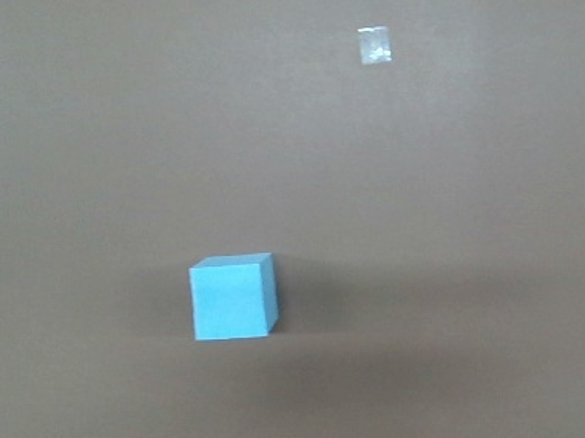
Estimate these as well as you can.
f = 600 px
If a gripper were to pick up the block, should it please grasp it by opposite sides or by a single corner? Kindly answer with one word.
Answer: Sides
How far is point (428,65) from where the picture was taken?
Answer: around 0.507 m
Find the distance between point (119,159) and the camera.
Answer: around 0.551 m
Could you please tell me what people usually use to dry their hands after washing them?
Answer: A towel
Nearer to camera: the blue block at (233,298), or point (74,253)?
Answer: the blue block at (233,298)
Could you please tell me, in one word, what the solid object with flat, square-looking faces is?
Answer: Cube
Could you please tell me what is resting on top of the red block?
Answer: The block is blue, with nothing on top.
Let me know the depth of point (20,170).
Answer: around 0.563 m
